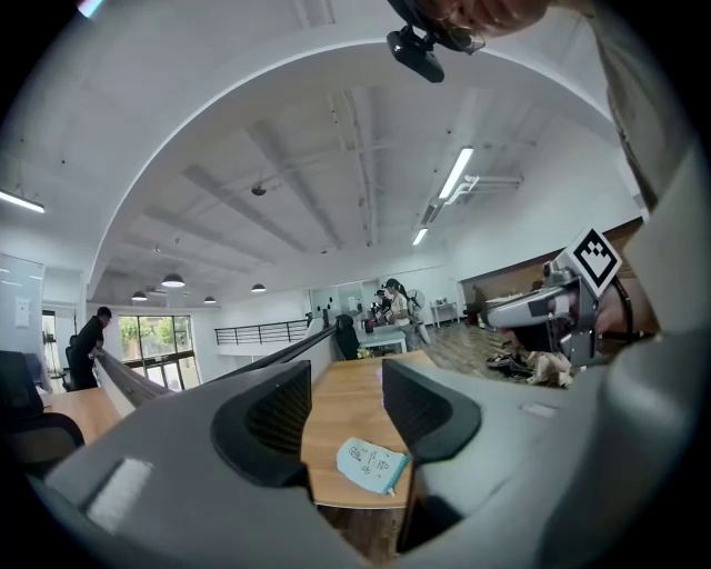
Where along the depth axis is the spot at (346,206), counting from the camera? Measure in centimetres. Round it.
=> Somewhere near 396 cm.
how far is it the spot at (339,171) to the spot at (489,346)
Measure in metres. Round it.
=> Roughly 4.41 m.
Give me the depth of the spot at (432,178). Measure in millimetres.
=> Depth: 2955 mm.
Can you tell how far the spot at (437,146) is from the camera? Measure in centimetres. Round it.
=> I'd say 214 cm.
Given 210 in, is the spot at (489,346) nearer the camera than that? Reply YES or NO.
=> YES
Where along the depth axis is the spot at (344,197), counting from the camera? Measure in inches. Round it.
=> About 141 in from the camera.
